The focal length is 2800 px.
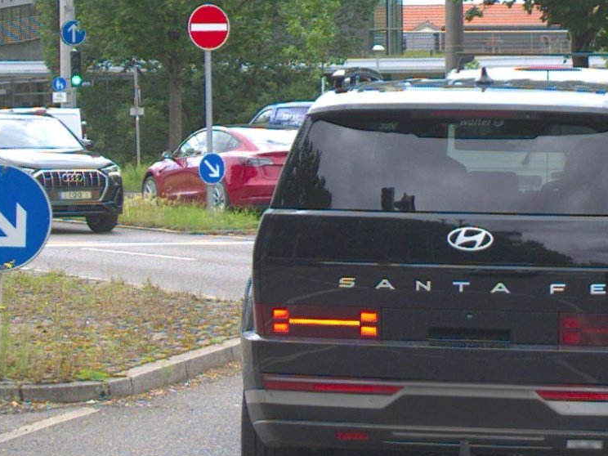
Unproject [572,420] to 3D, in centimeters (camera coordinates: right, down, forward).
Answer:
(93, 66, 976)

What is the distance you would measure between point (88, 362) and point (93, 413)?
82.5 inches

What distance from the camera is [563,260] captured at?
387 inches

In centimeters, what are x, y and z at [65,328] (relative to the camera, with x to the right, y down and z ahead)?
(-164, 69, 1926)

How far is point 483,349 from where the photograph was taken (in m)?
9.87

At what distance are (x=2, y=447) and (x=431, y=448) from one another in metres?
4.28

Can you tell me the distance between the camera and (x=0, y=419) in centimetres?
1461

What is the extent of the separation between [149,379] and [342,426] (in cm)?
592

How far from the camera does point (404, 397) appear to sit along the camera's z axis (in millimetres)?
9903

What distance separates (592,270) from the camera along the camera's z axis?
980cm

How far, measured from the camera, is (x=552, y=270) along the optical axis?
9770mm

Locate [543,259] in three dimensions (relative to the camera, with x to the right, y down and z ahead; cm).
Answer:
(82, 11, 975)

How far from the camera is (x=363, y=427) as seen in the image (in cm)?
994

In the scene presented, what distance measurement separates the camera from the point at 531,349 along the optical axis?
9.79 metres

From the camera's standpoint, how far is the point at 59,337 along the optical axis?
18.7 meters
